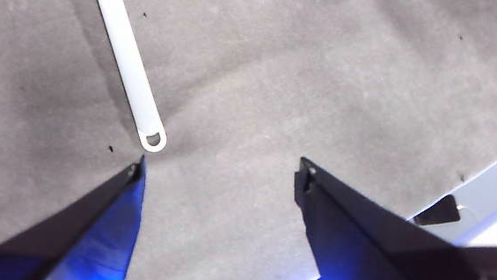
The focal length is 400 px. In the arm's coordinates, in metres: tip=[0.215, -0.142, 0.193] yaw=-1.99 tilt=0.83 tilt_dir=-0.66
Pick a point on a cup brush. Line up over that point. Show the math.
Cup brush: pixel (114, 11)
Going straight down, the gripper lands at: (158, 241)
Error right in the picture ≈ -0.048 m
Error up in the picture ≈ 0.168 m
Picture right, in the arm's axes = (cos(yaw), sin(yaw)) = (cos(-1.99), sin(-1.99)) = (-0.407, -0.913)
Picture up, in the arm's axes = (-sin(yaw), cos(yaw)) = (0.913, -0.407)
Move = error right · picture right + error up · picture up = -0.048 · (-0.407, -0.913) + 0.168 · (0.913, -0.407) = (0.173, -0.025) m
Goal = tip + move = (0.215, -0.142) + (0.173, -0.025) = (0.388, -0.167) m
Length of the move = √(0.173² + (-0.025)²) = 0.175 m
Lined up before the move (within 0.02 m)? 0.175 ≥ 0.02, so no
